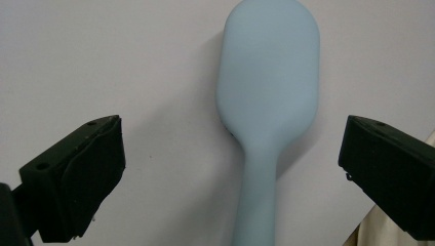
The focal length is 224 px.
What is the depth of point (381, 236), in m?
0.15
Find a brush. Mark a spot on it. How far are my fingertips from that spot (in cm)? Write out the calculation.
Where the fingertips would meet: at (237, 126), depth ≈ 11.2 cm
Brush: at (269, 92), depth ≈ 14.9 cm
Forward = object depth - fingertip depth = 14.9 - 11.2 = 3.7 cm
Right of the fingertips ≈ 2.5 cm
Down from the fingertips ≈ -2.2 cm
Straight-line distance = √(forward² + right² + down²) = √(3.7² + 2.5² + (-2.2)²) = 5.0 cm
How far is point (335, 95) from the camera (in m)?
0.19
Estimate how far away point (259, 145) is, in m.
0.14
